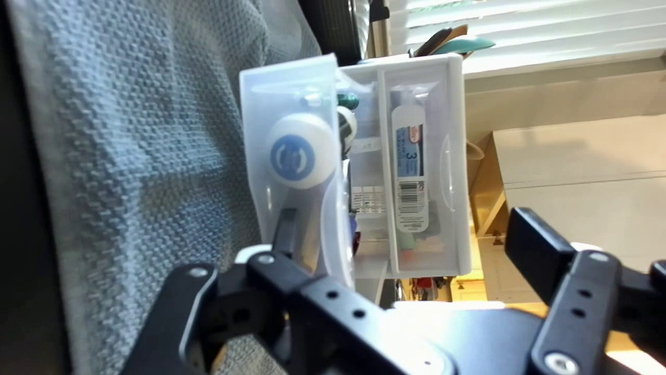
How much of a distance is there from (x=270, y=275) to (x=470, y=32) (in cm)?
140.5

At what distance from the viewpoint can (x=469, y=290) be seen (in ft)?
12.584

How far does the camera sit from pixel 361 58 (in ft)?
2.010

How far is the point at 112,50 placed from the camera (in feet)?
0.524

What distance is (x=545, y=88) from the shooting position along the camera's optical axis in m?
1.555

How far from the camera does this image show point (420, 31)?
131.1 cm

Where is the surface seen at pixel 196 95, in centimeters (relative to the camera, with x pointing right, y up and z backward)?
(-8.3, 5.6, -22.8)

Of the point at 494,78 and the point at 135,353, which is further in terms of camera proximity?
the point at 494,78

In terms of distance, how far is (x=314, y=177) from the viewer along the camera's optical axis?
182mm

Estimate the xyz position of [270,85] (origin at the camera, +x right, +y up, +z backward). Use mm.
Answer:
(-31, 50, -185)

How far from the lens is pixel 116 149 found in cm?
15.4

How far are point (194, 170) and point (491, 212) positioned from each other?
7.053ft

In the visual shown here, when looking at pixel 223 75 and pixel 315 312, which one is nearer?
pixel 315 312

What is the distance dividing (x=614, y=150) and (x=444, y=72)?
1813 millimetres

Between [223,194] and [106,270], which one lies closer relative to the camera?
[106,270]

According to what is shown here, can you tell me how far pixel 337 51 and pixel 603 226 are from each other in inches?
61.21

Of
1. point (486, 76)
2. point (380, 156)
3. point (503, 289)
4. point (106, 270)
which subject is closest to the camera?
point (106, 270)

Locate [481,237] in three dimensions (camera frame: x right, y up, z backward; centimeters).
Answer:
(93.2, -31.5, -243.8)

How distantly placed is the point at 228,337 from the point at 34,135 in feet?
0.303

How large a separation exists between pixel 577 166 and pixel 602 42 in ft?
1.948

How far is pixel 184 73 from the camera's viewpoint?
0.711ft

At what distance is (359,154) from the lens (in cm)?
31.9

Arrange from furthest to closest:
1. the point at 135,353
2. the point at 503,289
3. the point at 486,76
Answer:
the point at 503,289 → the point at 486,76 → the point at 135,353
